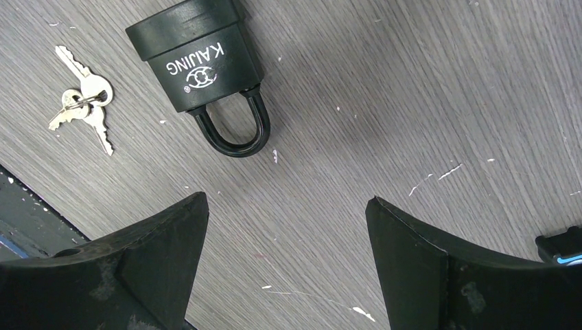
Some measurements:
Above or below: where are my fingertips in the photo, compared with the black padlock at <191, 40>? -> below
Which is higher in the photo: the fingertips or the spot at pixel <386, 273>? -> the fingertips
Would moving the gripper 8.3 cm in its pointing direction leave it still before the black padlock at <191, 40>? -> nope
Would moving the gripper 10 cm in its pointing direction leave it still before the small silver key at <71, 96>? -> nope
